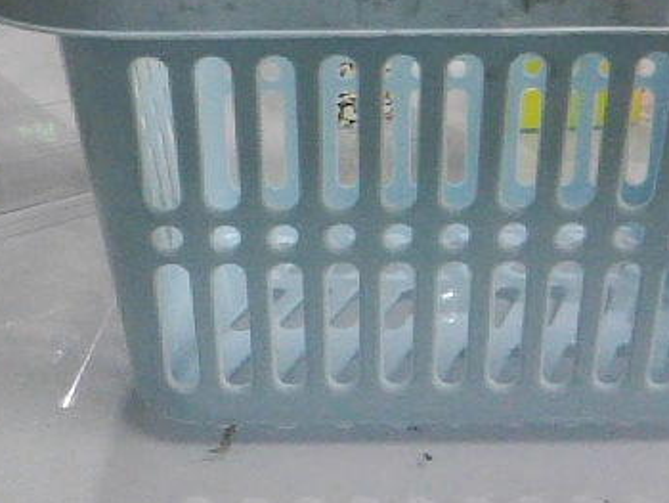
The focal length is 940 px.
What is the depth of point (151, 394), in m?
0.345
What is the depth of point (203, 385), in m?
0.338
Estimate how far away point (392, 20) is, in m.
0.257
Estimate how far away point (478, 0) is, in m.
0.254
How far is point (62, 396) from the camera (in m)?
0.381
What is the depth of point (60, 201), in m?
0.543
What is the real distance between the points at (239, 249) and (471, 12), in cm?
11.4
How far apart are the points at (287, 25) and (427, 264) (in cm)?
10.0
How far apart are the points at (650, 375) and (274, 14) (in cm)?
19.1
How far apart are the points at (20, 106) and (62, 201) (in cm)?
19.2
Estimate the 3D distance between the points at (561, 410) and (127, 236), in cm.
16.7
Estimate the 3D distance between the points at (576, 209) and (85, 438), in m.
0.203
